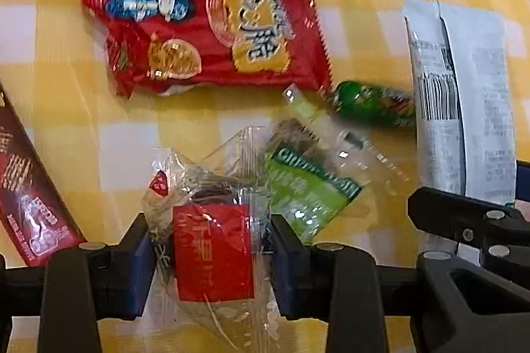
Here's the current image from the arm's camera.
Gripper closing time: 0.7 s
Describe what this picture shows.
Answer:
Black gripper fingers are positioned around a clear packet with a red label, among several other snack-like packages on a yellow and white checked cloth.
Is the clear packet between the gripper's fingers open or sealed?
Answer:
It looks sealed, with its contents still inside the clear wrapper.
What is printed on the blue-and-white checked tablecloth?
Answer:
The checked tablecloth is yellow and white, not blue and white, and it has just the check pattern.
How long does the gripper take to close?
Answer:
The gripper takes 0.7 s to close.
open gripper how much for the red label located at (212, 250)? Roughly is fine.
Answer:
approx. 2 centimetres
